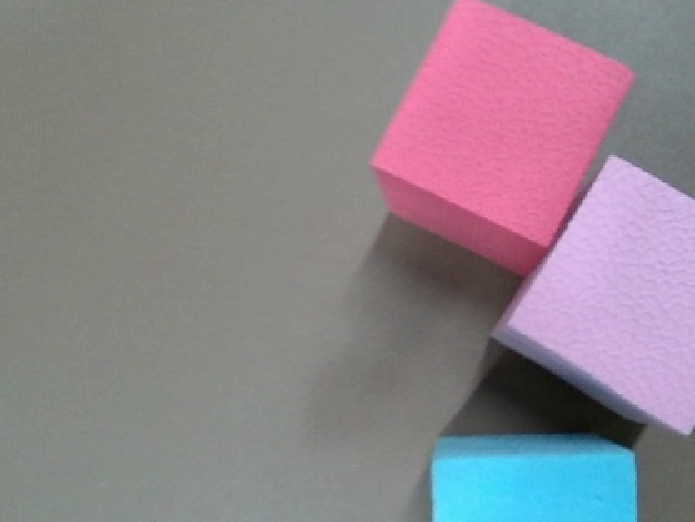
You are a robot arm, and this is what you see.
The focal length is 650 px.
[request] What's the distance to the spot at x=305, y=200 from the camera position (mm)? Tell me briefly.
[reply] Relative to the camera, the spot at x=305, y=200 sits at a depth of 264 millimeters.
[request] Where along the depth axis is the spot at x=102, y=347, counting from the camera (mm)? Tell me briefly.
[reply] The estimated depth of the spot at x=102, y=347 from the camera is 268 millimeters.
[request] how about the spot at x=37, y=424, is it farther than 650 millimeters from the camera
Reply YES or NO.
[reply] NO
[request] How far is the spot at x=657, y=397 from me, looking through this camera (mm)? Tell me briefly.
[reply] The spot at x=657, y=397 appears at a camera distance of 173 millimeters.
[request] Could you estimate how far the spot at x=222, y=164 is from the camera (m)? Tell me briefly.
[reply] The estimated depth of the spot at x=222, y=164 from the camera is 0.272 meters.
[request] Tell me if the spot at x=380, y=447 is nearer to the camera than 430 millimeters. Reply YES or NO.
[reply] YES
